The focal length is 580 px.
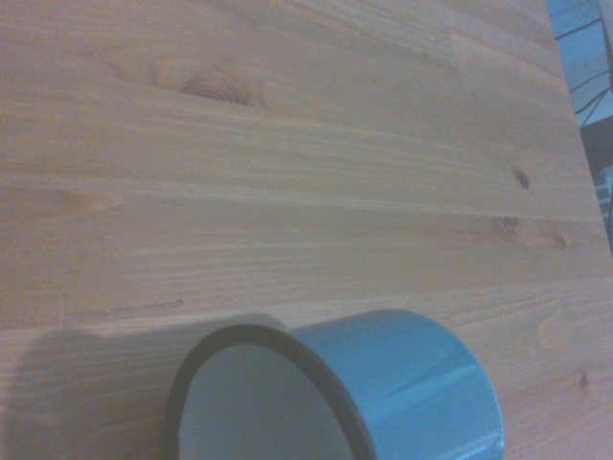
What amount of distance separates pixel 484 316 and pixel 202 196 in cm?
19.5

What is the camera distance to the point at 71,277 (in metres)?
0.193

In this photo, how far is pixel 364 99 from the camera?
32.2 cm

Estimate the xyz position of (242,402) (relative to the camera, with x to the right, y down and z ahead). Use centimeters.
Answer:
(-1.8, 5.0, 17.5)

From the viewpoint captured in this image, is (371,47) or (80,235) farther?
(371,47)

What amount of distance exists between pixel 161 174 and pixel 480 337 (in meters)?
0.209

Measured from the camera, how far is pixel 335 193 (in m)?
0.288

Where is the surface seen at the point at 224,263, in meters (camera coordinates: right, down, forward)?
(-0.032, 0.011, 0.234)

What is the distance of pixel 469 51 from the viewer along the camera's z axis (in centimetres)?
41.6

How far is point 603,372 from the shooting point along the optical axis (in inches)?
16.76

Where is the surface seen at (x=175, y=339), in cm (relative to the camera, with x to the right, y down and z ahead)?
(-4.7, 3.7, 21.2)

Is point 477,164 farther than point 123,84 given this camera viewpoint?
Yes

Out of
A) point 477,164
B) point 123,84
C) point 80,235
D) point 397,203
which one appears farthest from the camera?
point 477,164

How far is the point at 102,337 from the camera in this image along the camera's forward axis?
0.194 m

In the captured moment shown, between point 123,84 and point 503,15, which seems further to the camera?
point 503,15

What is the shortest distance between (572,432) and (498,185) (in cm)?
16.7

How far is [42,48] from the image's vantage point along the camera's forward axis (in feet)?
0.678

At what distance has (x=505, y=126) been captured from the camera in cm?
42.4

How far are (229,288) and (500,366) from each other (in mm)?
190

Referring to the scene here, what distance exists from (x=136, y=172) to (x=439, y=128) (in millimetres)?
212

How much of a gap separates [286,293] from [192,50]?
4.43 inches

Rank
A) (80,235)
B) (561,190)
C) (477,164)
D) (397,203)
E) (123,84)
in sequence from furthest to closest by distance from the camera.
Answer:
(561,190)
(477,164)
(397,203)
(123,84)
(80,235)

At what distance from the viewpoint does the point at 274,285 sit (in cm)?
24.8
